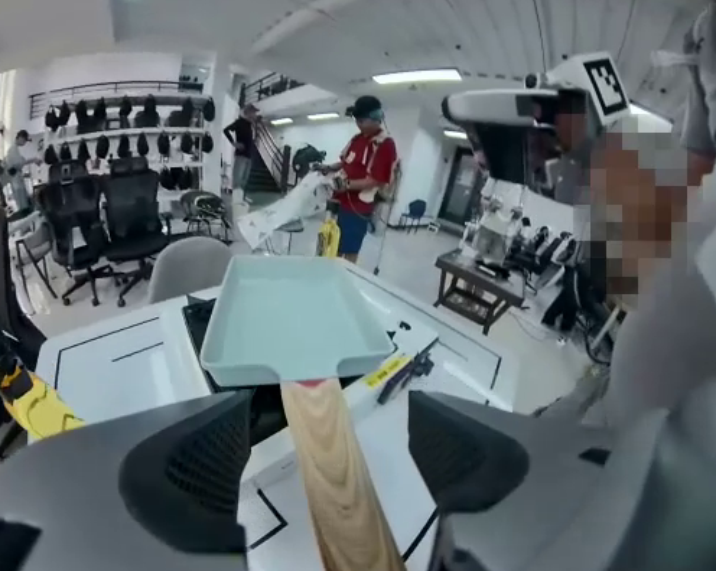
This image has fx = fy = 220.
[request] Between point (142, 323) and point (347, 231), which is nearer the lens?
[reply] Point (142, 323).
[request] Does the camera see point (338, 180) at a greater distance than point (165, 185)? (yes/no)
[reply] No.
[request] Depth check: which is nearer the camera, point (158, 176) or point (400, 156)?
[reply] Point (158, 176).
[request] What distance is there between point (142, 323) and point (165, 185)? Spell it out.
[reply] Two hundred seventy-seven centimetres.
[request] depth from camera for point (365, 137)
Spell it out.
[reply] One hundred forty-nine centimetres.
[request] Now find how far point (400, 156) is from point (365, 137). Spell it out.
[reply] Three hundred fifty-six centimetres.
